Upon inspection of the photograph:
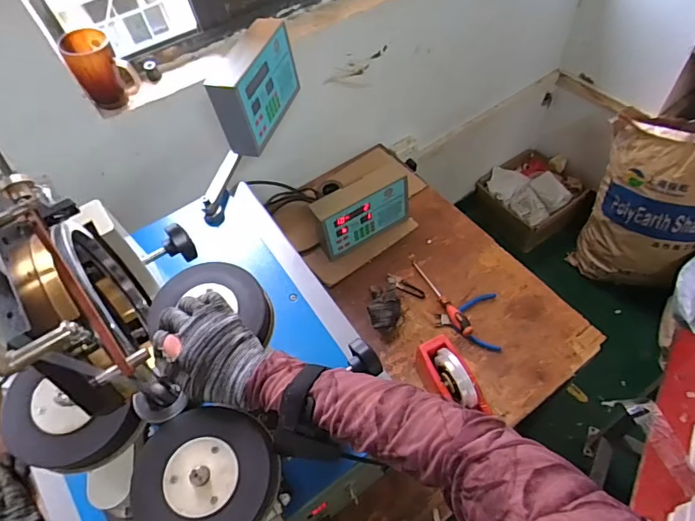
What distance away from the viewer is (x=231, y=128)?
32.84 inches

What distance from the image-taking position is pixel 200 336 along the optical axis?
0.474m

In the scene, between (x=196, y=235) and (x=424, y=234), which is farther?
(x=424, y=234)

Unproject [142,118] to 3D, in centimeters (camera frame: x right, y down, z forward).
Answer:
(-38.8, -27.1, 90.3)

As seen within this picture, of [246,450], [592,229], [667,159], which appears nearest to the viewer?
[246,450]

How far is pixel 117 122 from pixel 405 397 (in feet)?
2.543

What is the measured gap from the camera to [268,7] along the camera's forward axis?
0.982 meters

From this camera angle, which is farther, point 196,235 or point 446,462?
point 196,235

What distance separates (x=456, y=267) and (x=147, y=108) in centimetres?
71.3

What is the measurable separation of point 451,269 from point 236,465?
69.6 cm

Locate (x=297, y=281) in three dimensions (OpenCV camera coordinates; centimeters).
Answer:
(-8.6, 3.7, 80.6)

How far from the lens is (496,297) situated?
0.978 meters

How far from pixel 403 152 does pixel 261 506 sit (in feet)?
3.576

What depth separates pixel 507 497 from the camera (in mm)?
292

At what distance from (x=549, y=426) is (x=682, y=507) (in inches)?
31.46

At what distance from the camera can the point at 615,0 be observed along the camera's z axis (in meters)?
1.279

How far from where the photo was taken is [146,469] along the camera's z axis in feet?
1.522

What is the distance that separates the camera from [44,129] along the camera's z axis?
82.0 cm

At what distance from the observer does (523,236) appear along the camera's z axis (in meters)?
1.643

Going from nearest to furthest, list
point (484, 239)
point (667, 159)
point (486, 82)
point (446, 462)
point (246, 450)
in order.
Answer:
point (446, 462) < point (246, 450) < point (484, 239) < point (667, 159) < point (486, 82)

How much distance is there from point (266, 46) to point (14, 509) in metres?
0.927

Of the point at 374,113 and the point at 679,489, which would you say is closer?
the point at 679,489

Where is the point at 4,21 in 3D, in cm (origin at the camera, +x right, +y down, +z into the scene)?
(-49.8, -34.9, 70.3)
